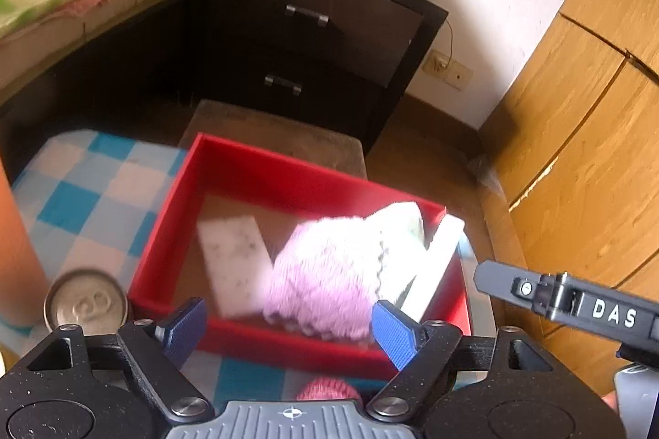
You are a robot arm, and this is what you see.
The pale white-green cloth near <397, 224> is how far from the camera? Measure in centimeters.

30.8 centimeters, roughly.

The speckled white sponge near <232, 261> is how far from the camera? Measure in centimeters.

29.2 centimeters, roughly.

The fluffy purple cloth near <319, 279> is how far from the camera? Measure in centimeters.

28.3 centimeters, roughly.

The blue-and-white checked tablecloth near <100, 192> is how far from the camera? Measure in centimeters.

31.1 centimeters, roughly.

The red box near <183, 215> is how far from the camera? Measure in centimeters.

29.5 centimeters, roughly.

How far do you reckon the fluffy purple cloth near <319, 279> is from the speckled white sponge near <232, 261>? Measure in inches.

Estimated: 3.0 inches.

